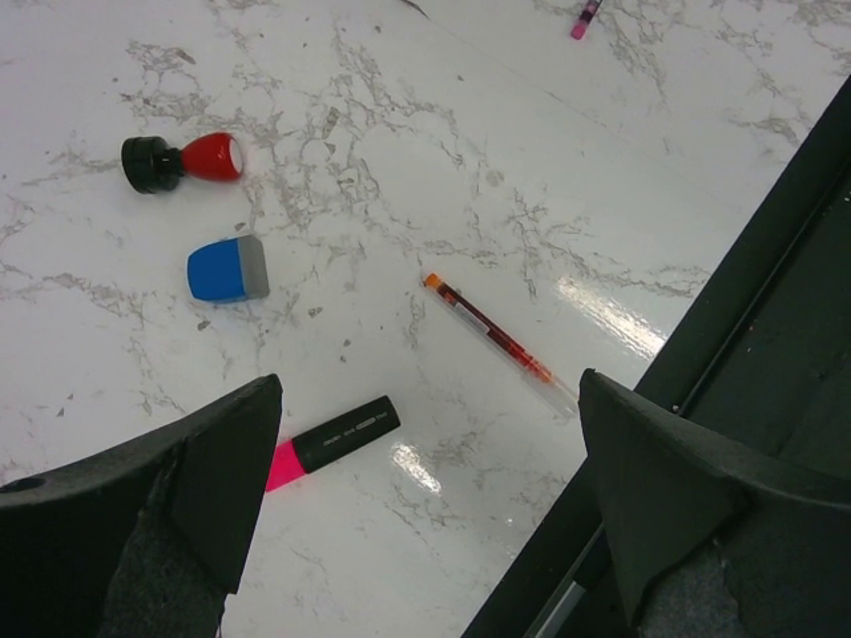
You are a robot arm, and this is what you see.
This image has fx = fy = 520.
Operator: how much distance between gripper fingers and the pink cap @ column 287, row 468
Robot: 24.2 centimeters.
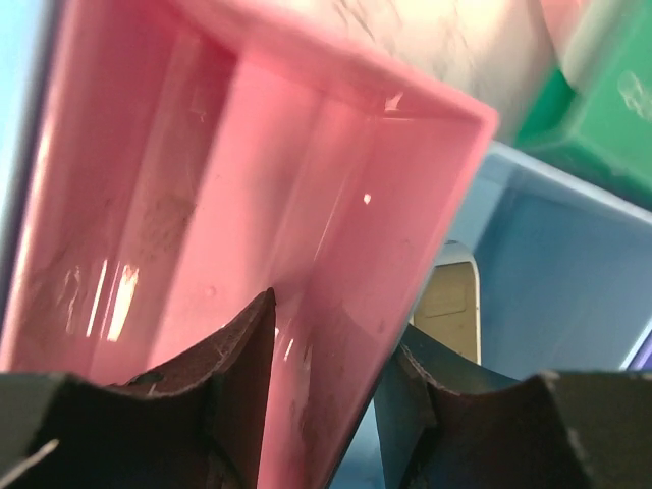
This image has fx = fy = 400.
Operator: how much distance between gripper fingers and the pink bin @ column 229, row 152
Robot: 6.3 centimeters.
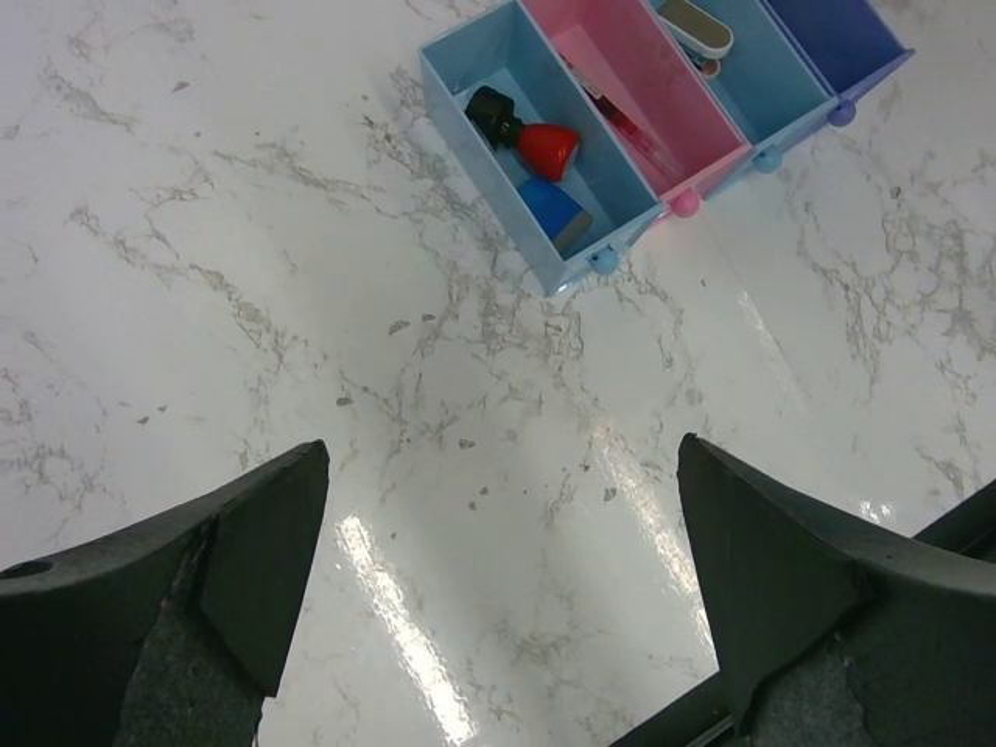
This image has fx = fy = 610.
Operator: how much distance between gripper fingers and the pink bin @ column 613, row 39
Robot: 39.9 centimeters.
